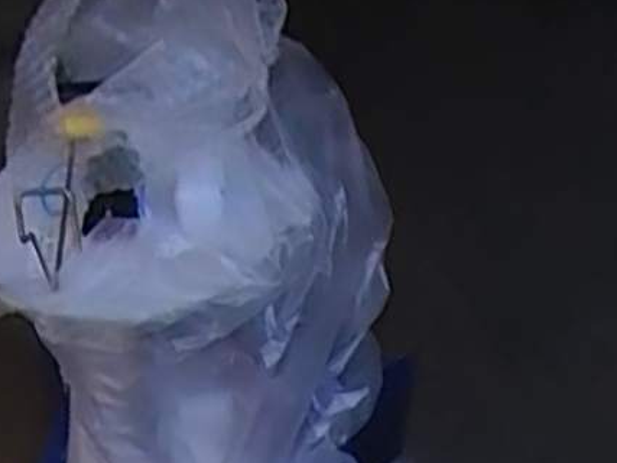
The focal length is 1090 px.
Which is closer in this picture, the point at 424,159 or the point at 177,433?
the point at 177,433

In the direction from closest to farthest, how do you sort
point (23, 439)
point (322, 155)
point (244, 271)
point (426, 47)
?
point (244, 271), point (322, 155), point (23, 439), point (426, 47)

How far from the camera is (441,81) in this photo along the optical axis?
161.3 centimetres

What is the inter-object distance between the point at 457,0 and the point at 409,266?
1.512ft

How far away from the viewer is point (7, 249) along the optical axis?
19.77 inches

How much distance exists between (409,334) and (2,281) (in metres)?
1.283

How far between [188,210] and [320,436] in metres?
0.162

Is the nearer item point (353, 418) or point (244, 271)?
point (244, 271)

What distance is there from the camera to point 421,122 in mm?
1600

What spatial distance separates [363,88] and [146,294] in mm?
1021

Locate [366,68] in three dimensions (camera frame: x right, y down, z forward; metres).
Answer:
(0.078, -0.219, 1.484)

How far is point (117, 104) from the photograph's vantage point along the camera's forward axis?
520mm

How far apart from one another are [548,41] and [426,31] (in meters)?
0.289

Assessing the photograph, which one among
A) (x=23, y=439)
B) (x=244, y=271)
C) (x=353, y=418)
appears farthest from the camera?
(x=23, y=439)

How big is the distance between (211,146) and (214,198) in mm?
25

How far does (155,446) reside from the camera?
53.0 cm

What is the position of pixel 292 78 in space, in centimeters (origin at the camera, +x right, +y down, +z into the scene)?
(-0.8, -8.1, 58.4)

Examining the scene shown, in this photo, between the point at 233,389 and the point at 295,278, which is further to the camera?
the point at 233,389

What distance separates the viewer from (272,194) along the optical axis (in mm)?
524

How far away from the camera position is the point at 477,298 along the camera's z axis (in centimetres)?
170.7

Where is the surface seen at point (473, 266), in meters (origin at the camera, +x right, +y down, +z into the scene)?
(0.263, 0.056, 1.737)

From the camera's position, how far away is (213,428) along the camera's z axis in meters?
0.582

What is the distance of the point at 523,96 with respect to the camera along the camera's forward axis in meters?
1.757
